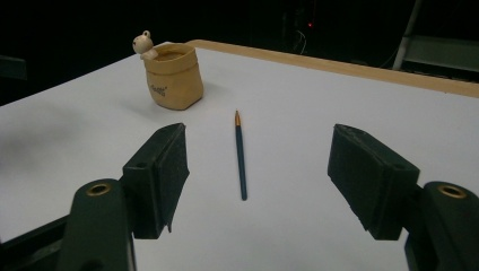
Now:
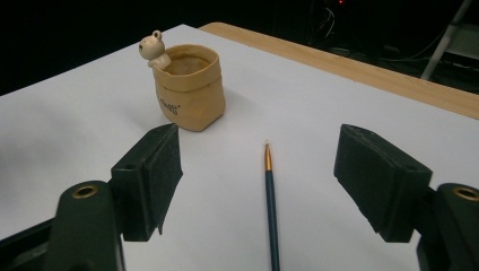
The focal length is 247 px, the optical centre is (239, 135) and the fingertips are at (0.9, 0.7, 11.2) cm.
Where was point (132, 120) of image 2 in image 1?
[128, 107]
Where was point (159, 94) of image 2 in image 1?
[149, 81]
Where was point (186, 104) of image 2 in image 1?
[172, 85]
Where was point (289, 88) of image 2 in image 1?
[256, 77]
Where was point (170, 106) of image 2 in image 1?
[158, 89]
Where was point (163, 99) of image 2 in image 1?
[153, 85]
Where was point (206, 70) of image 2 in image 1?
[185, 56]
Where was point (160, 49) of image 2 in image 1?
[149, 44]
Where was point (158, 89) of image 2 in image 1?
[148, 77]
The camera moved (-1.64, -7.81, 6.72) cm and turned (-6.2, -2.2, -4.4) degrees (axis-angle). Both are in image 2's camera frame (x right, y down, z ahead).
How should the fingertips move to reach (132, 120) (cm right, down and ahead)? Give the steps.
Match in image 1: (128, 107)
Lens distortion: small
Without the rotation = (128, 107) rotated by (6.2, 2.2, 4.4) degrees = (141, 72)
Shift in y = 72 - 120 = -48 px
Pixels from centre = 72 - 135 = -63 px
Depth = (focal length · move down - pixels from centre · move ahead) / shift = (247 · (-7.81) - (-63) · 6.72) / (-48) = (-1929.07 - (-423.36)) / (-48) = -1505.71 / (-48) = 31.4 cm
Right of the camera = (x - centre x) · depth / focal length = (132 - 239) · 31.4 / 247 = -13.6 cm
Down from the camera = (y - centre y) · depth / focal length = (120 - 135) · 31.4 / 247 = -1.9 cm
Offset = (right, down, depth) - fingertips = (-13.6, -1.9, 31.4) - (0.9, 0.7, 11.2) = (-14.5, -2.6, 20.2) cm
Would the fingertips close on that exact spot? no
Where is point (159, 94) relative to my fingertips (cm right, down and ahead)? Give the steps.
Match in image 1: (149, 81)
Lens distortion: small
Without the rotation = (149, 81) rotated by (6.2, 2.2, 4.4) degrees = (162, 47)
Shift in y = 47 - 94 = -47 px
Pixels from centre = 47 - 135 = -88 px
Depth = (focal length · move down - pixels from centre · move ahead) / shift = (247 · (-7.81) - (-88) · 6.72) / (-47) = (-1929.07 - (-591.36)) / (-47) = -1337.71 / (-47) = 28.5 cm
Right of the camera = (x - centre x) · depth / focal length = (159 - 239) · 28.5 / 247 = -9.2 cm
Down from the camera = (y - centre y) · depth / focal length = (94 - 135) · 28.5 / 247 = -4.7 cm
Offset = (right, down, depth) - fingertips = (-9.2, -4.7, 28.5) - (0.9, 0.7, 11.2) = (-10.1, -5.4, 17.3) cm
Would the fingertips close on that exact spot? no
